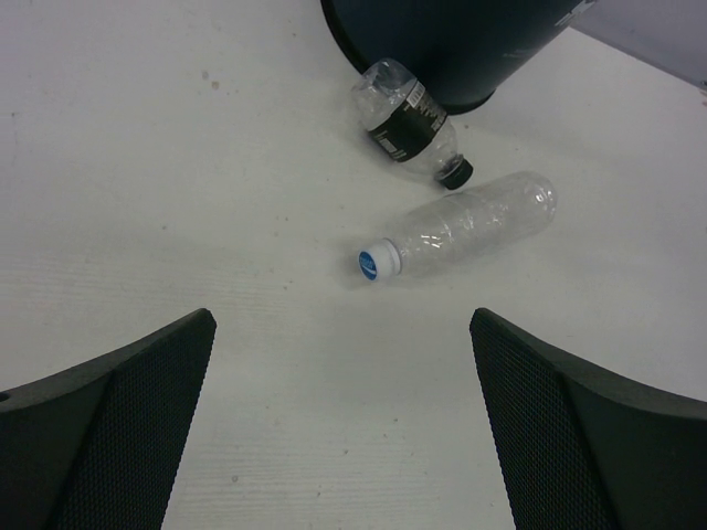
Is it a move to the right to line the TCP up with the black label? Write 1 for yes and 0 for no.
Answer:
1
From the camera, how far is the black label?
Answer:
Approximately 36.6 cm.
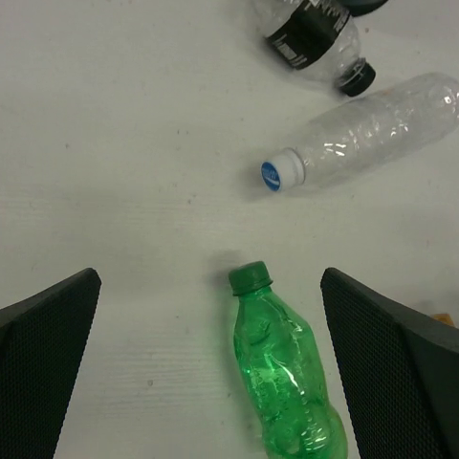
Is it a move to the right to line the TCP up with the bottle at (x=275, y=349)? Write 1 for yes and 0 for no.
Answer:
1
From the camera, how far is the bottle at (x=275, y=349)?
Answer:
Approximately 26.9 cm.
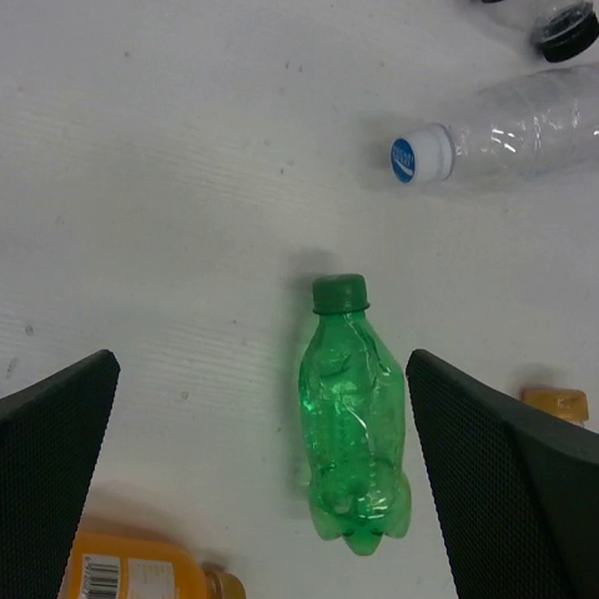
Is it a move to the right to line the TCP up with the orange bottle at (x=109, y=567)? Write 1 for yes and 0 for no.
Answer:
0
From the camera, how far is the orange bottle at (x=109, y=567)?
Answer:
Approximately 23.9 cm.
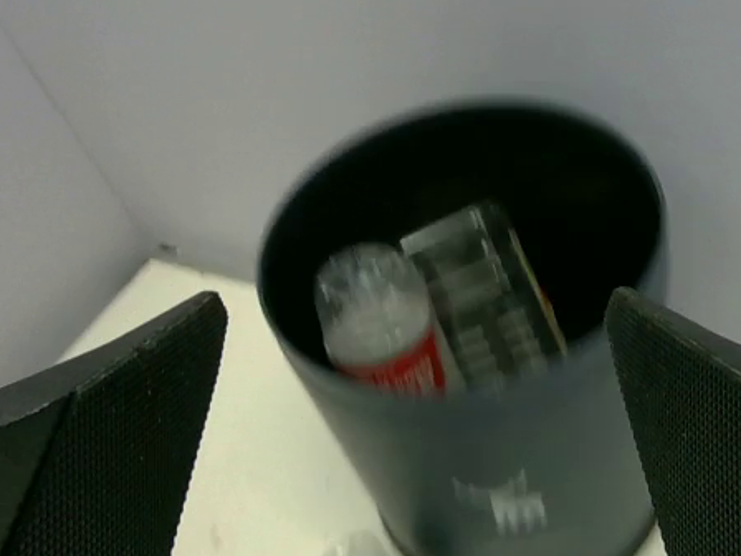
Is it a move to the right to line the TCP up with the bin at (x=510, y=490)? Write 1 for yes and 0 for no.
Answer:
1
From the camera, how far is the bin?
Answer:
Approximately 30.6 cm.
